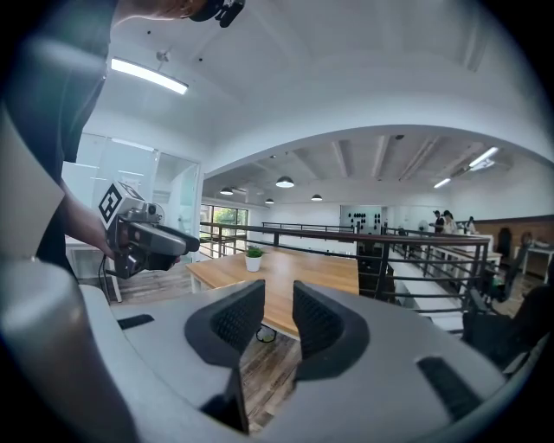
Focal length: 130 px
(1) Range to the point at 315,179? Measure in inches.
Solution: 259.7 in
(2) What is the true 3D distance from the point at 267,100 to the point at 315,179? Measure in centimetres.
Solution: 514.5 cm
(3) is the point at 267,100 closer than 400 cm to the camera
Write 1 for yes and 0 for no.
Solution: 1
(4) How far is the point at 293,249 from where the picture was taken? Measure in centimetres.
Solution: 152.5 cm
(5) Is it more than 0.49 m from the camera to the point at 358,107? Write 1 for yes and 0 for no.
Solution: 1
